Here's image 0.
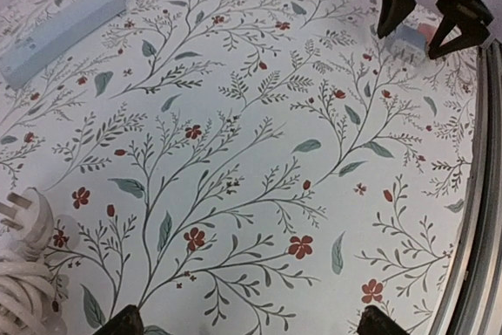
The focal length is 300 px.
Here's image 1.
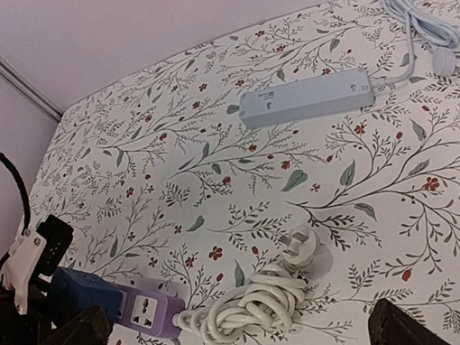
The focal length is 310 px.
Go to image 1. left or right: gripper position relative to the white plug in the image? left
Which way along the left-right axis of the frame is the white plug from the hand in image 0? left
